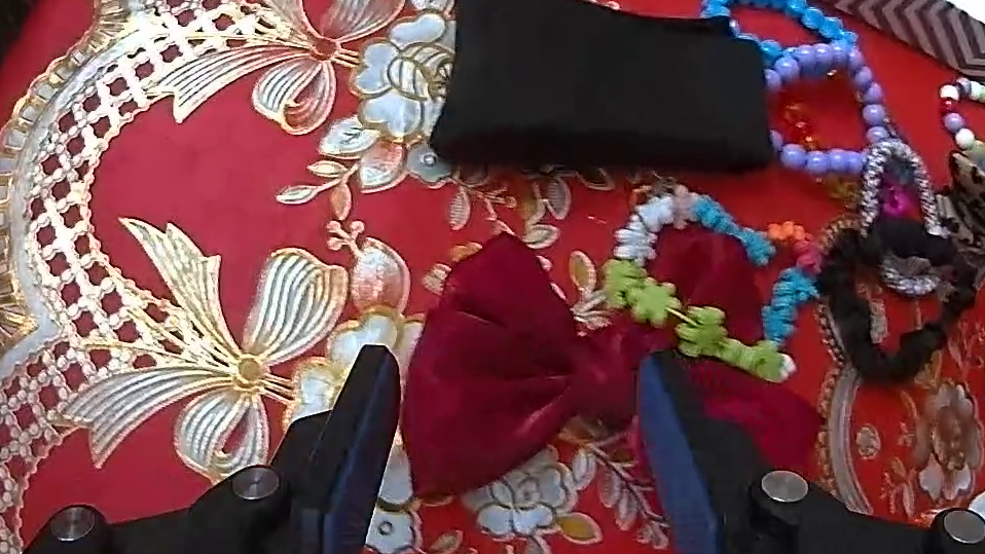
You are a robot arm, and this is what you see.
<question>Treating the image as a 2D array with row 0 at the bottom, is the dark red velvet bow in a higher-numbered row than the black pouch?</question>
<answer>no</answer>
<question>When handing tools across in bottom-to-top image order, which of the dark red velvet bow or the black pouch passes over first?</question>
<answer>the dark red velvet bow</answer>
